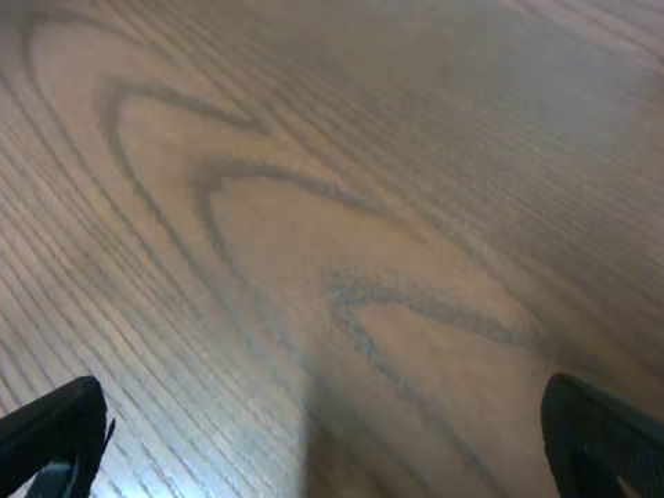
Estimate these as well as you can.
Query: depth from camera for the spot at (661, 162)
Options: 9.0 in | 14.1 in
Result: 9.0 in
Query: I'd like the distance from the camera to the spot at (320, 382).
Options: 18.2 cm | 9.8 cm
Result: 18.2 cm
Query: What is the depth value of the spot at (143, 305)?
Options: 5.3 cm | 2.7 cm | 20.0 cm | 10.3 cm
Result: 20.0 cm
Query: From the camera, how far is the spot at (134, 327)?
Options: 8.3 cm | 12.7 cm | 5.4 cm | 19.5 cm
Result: 19.5 cm
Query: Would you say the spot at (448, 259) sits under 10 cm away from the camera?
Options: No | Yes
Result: No
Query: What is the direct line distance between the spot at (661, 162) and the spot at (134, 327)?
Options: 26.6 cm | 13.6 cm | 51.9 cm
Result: 26.6 cm
